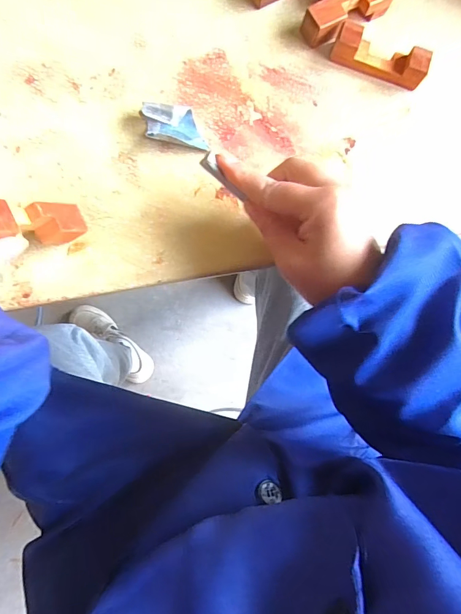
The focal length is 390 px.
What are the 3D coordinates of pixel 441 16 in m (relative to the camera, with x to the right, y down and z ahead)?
(0.183, -0.252, 0.336)

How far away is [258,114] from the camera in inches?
12.22

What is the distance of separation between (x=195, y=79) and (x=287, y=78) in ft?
0.25

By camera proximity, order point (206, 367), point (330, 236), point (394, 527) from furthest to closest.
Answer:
1. point (206, 367)
2. point (330, 236)
3. point (394, 527)

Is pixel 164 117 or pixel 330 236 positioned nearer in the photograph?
pixel 330 236

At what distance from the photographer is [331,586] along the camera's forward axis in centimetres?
17.2

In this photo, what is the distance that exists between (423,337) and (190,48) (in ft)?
0.93

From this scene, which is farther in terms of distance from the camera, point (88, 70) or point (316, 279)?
point (88, 70)

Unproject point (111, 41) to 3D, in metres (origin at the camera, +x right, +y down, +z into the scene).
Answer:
(-0.095, -0.210, 0.306)

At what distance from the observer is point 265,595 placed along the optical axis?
0.18 metres

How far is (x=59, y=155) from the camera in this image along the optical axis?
0.29m

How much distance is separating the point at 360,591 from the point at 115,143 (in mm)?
312

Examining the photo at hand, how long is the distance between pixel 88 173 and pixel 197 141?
0.282 ft

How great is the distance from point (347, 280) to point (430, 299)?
2.01 inches

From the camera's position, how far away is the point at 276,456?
33.0 cm

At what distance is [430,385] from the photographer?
9.02 inches

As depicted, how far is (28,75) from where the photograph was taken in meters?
0.30

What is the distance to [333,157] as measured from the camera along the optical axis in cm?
31.2

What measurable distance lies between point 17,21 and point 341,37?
25.5 centimetres

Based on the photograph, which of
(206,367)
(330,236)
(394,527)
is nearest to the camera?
(394,527)

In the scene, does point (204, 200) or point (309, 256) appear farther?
point (204, 200)

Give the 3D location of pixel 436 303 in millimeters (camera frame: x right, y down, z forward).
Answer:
(122, -2, 229)

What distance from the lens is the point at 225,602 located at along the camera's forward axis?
180mm
